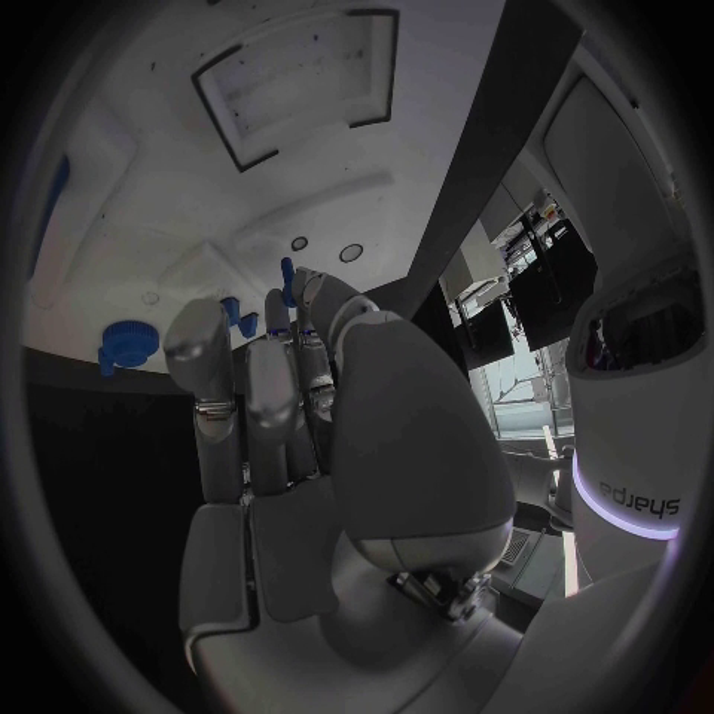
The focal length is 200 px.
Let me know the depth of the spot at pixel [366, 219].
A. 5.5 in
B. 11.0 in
A
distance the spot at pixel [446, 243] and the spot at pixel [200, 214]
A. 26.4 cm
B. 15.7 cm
A
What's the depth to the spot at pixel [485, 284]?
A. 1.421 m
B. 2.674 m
A
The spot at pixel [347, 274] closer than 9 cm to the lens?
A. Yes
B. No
B
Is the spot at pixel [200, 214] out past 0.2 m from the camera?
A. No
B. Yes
A
